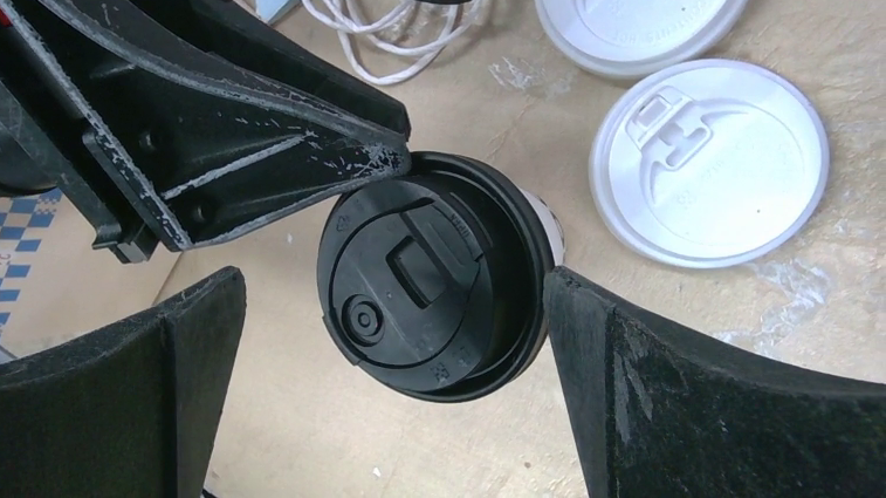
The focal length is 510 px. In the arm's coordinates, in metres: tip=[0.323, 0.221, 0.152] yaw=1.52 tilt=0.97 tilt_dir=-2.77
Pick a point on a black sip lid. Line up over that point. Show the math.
Black sip lid: at (435, 263)
Where the gripper would land: (416, 271)
Error right in the image ~ 0.007 m
Error up in the image ~ 0.002 m
Image right, in the arm's axes = (cos(yaw), sin(yaw)) = (cos(1.52), sin(1.52)) = (0.051, 0.999)
Image up, in the arm's axes = (-sin(yaw), cos(yaw)) = (-0.999, 0.051)
Move = error right * image right + error up * image up = 0.007 * (0.051, 0.999) + 0.002 * (-0.999, 0.051) = (-0.002, 0.007) m
Goal = tip + move = (0.323, 0.221) + (-0.002, 0.007) = (0.321, 0.228) m
Length of the move = sqrt((-0.002)**2 + 0.007**2) = 0.007 m
Lined up already (within 0.02 m)? 0.007 < 0.02, so yes
